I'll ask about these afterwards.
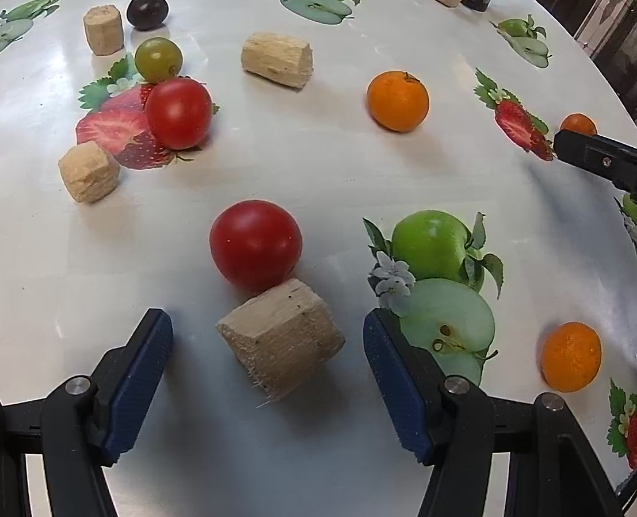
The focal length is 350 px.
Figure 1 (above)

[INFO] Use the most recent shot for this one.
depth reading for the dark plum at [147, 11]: 7 in
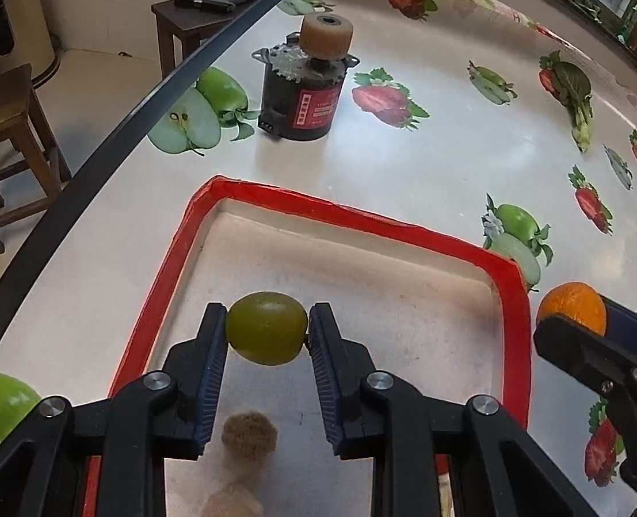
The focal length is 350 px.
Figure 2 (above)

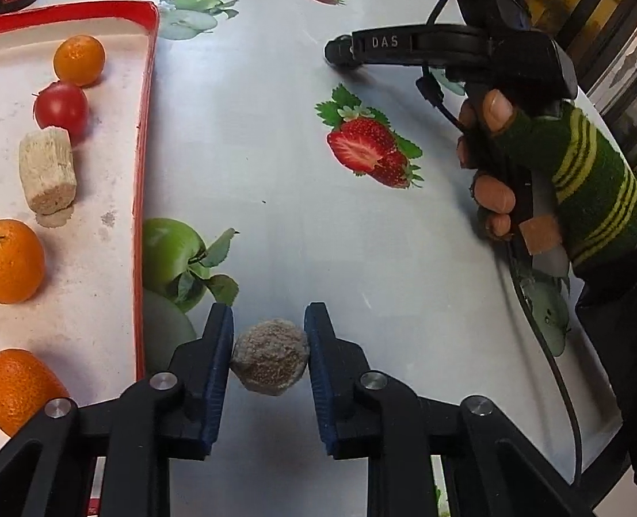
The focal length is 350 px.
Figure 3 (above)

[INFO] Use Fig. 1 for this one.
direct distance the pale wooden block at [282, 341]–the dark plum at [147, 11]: 8 in
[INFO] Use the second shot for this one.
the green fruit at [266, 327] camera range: 4 in
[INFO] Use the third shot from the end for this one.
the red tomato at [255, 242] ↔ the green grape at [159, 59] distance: 5 in
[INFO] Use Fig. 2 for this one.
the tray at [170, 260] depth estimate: 6 in
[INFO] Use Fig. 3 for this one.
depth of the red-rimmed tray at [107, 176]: 6 in
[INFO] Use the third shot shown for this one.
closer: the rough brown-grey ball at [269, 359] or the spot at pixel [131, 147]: the rough brown-grey ball at [269, 359]
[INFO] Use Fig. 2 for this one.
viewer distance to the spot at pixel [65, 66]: 51 in
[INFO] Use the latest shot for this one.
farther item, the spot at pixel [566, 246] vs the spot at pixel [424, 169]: the spot at pixel [424, 169]
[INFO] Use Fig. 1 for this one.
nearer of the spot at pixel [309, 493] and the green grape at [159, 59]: the spot at pixel [309, 493]
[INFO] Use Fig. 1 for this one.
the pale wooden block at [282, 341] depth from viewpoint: 4 in
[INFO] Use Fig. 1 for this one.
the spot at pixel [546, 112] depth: 10 in
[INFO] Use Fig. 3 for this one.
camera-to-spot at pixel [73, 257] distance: 5 in
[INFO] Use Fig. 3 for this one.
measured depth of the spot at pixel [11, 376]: 3 in
